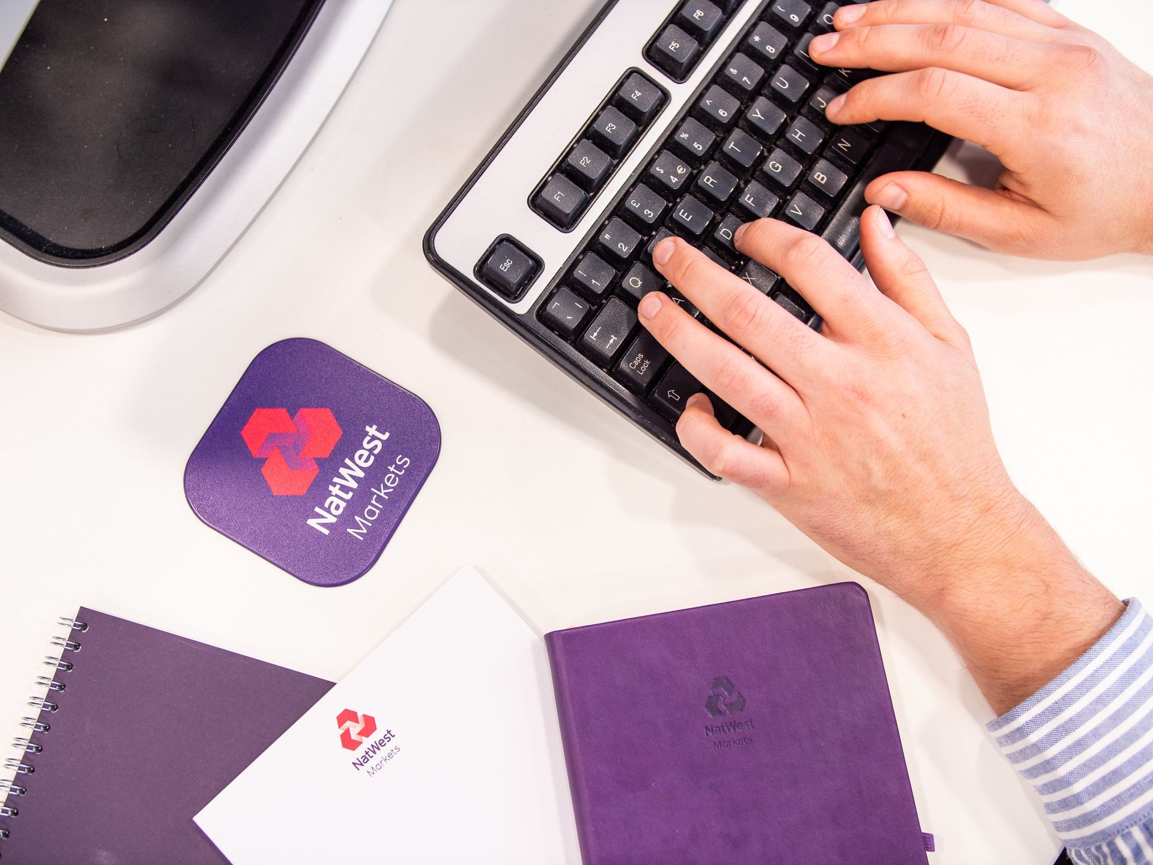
(1) Need depth of the purple coaster near (311, 461) from the camera. [cm] Number only.
Solution: 46.9
(2) What depth does the camera see the black keyboard key near (875, 169) at? [cm] Number only.
Solution: 48.9
(3) How far does the spot at (791, 724) lie from the point of view of this shot? [cm] Number only.
Solution: 46.0
(4) Range to the spot at (802, 641)? [cm] Number only.
Solution: 46.8
(5) how far is it the purple coaster near (311, 461) to the black keyboard key near (875, 169)
[cm] Number only.
Solution: 29.5
(6) How far is it from the spot at (681, 156) over to the spot at (791, 724)? [cm] Number only.
Solution: 25.8
(7) Less than 80 cm between the lens and the spot at (681, 156)?
Solution: yes
